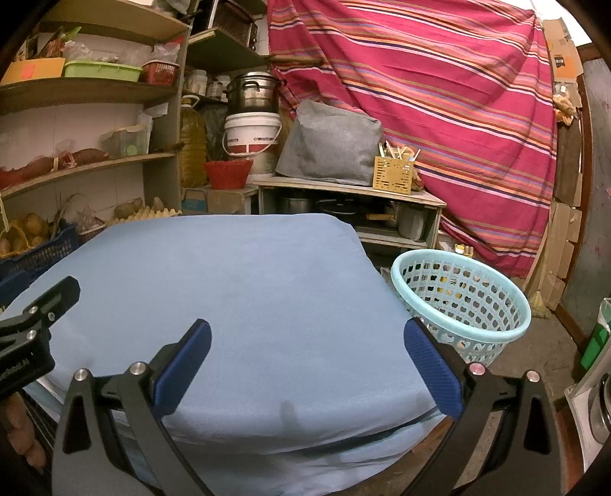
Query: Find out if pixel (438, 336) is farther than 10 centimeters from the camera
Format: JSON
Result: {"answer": true}
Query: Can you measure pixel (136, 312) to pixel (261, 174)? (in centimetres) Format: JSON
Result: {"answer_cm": 101.4}
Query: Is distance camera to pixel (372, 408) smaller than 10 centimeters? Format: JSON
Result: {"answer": false}
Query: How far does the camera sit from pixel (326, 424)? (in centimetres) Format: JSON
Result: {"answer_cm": 14.4}
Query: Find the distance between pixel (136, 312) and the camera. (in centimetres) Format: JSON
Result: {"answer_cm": 23.6}
